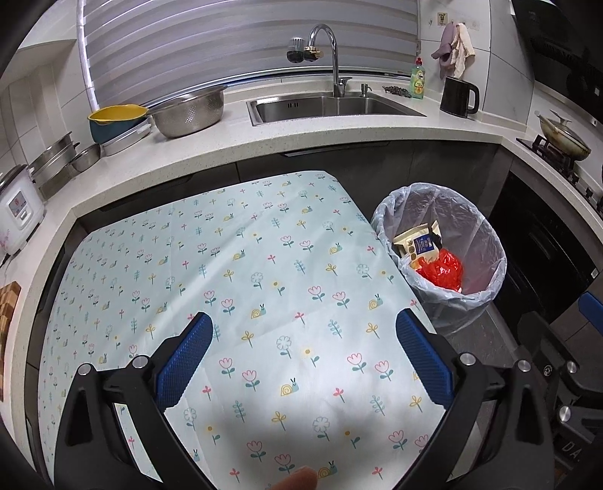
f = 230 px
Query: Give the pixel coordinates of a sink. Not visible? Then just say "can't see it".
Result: (332, 107)
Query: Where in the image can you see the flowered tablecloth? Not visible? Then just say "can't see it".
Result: (226, 283)
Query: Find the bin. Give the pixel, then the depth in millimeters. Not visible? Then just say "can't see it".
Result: (475, 298), 243 mm
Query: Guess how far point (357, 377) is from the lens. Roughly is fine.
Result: 202 mm
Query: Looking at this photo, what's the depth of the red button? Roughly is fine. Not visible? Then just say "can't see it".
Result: can't see it
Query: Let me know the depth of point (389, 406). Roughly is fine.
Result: 175 mm
